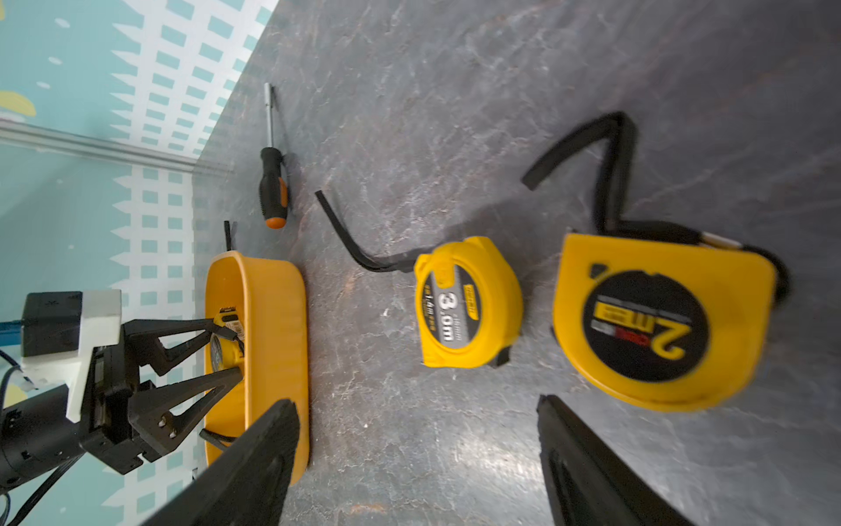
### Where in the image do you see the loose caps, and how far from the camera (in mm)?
No loose caps visible

